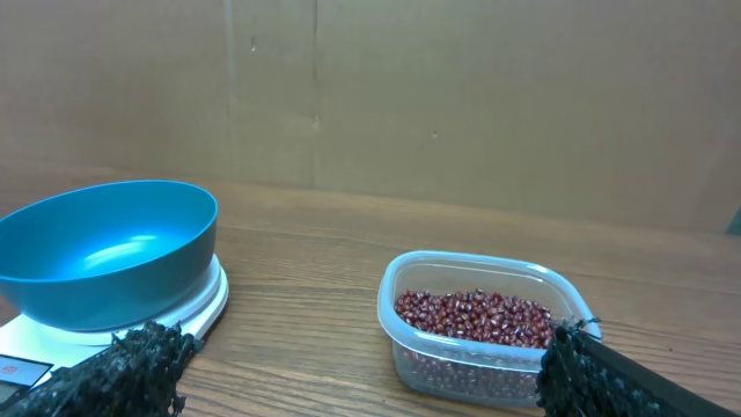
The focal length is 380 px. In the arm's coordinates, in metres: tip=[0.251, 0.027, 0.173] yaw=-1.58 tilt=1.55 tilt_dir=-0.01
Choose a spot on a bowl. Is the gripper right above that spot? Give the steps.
Bowl: pixel (110, 250)
Going straight down, the gripper lands: below the picture
Offset right in the picture ≈ -0.248 m
Offset up in the picture ≈ 0.240 m
Picture right, in the arm's axes = (cos(yaw), sin(yaw)) = (cos(-1.58), sin(-1.58)) = (-0.009, -1.000)
Picture up, in the arm's axes = (-sin(yaw), cos(yaw)) = (1.000, -0.009)
Move = offset right * picture right + offset up * picture up = -0.248 * (-0.009, -1.000) + 0.240 * (1.000, -0.009) = (0.242, 0.246) m
Goal = tip + move = (0.251, 0.027) + (0.242, 0.246) = (0.493, 0.273) m
Length of the move = sqrt(0.242^2 + 0.246^2) = 0.345 m
Lined up (within 0.02 m)? 0.345 >= 0.02, so no
